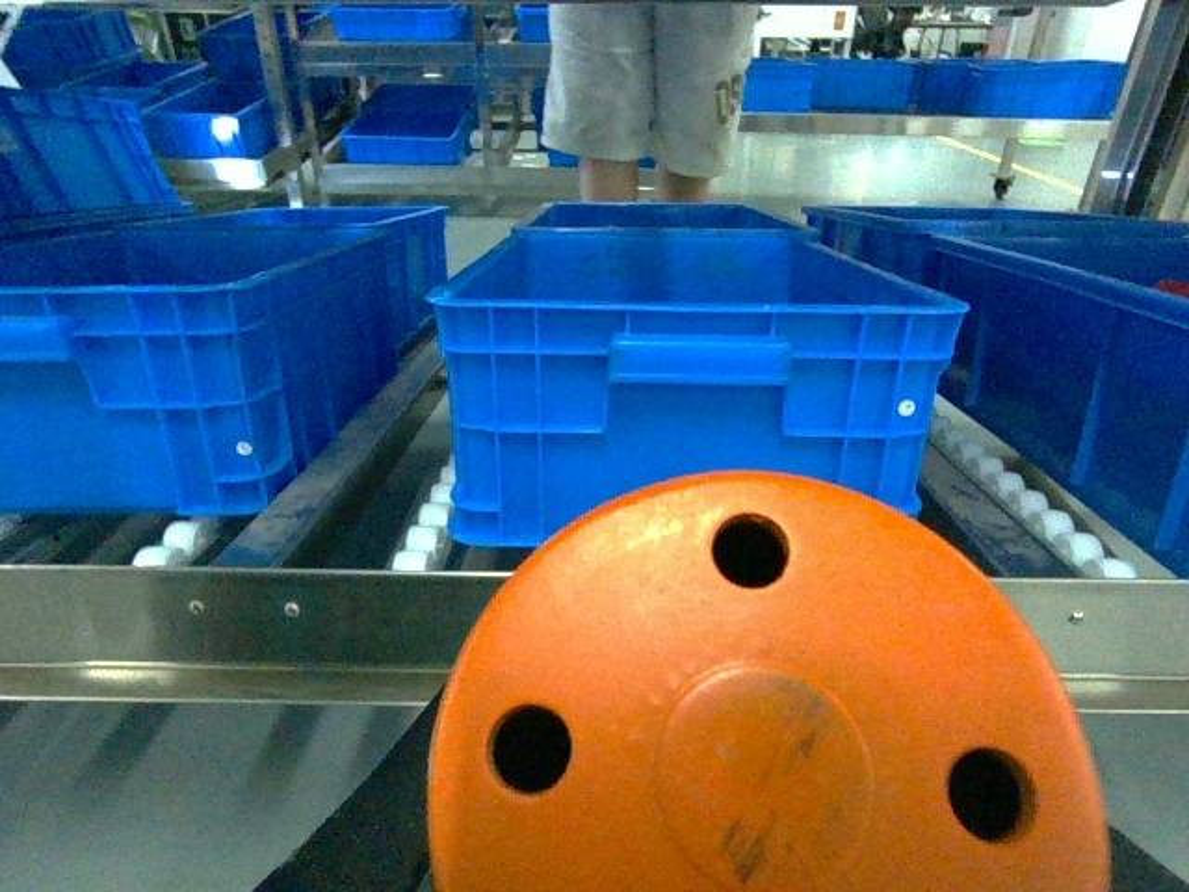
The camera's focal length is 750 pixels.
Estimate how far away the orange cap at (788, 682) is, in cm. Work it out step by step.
Real span ≈ 5.9 cm
Opposite edges: (448, 682), (1061, 682)
Span in pixels = 1061 − 448 = 613 px
Distance = focal length × real span ÷ span in pixels = 750 × 5.9 ÷ 613 = 7.2 cm
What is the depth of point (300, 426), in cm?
57.6
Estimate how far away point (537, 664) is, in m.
0.074
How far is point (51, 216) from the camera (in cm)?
95.5
